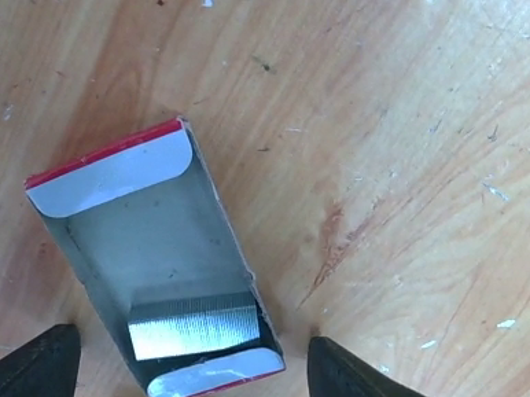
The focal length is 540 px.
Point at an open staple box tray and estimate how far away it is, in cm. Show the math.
Position in the image: (157, 263)
Edge pixels: (92, 301), (235, 239)
Span in pixels = √((235 − 92)² + (301 − 239)²) = 156 px
True span ≈ 4.1 cm
Distance = focal length × true span ÷ span in pixels = 540 × 4.1 ÷ 156 = 14.2 cm
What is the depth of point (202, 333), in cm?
14.1
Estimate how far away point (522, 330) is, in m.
0.15
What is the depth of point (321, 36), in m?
0.11
